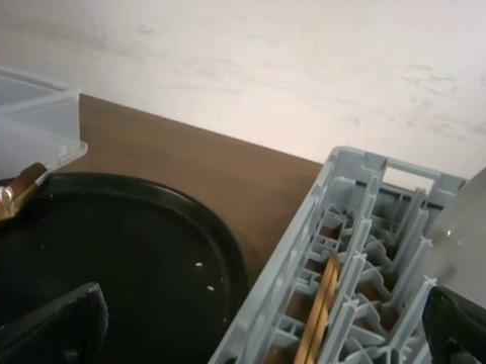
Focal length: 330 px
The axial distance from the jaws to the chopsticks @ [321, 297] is 6.2in.
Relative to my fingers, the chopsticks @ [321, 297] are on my right.
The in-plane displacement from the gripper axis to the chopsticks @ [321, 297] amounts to 2.2in to the right and 6.0in down.
